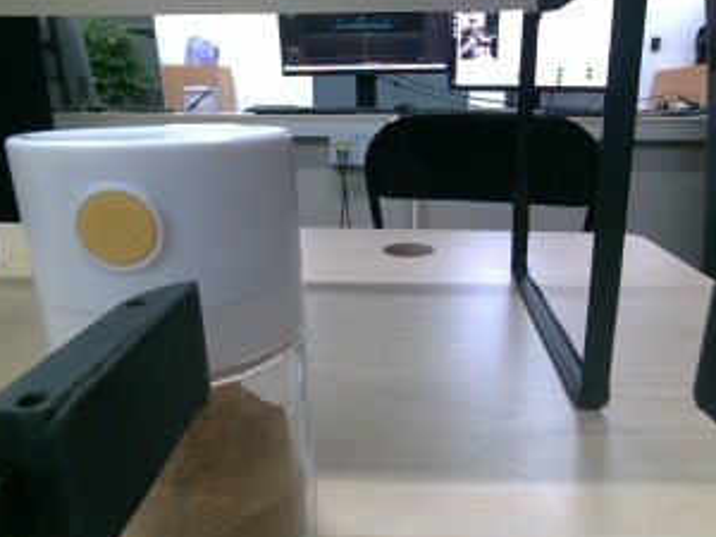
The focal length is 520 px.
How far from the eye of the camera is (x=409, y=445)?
0.21 m

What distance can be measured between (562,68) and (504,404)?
1.73 metres

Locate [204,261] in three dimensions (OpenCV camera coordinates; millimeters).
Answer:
(-30, -1, 106)

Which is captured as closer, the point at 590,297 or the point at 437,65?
the point at 590,297

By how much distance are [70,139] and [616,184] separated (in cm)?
18.8

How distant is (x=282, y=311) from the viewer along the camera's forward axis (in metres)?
0.12

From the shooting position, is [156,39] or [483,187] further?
[156,39]

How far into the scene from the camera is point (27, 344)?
32.3 cm

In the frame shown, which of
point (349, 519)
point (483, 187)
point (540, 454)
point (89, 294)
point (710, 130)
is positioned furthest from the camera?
point (710, 130)

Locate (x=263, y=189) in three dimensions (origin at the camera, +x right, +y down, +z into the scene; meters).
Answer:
(-0.020, -0.017, 0.111)

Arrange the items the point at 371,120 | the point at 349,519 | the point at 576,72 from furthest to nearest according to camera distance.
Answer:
1. the point at 576,72
2. the point at 371,120
3. the point at 349,519

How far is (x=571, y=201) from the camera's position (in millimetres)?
928

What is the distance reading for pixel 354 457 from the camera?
210mm

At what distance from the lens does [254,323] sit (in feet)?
0.38

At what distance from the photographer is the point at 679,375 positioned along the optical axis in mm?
257

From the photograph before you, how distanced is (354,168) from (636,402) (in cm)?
141.2

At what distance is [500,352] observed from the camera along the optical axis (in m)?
0.29

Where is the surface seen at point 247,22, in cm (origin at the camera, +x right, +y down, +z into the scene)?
(-93.4, -209.8, 448.1)

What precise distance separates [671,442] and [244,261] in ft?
0.65

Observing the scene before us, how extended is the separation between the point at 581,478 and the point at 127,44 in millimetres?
4941

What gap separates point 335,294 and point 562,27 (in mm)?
1644

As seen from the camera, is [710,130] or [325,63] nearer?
[710,130]

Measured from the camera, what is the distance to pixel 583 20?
1.62 metres
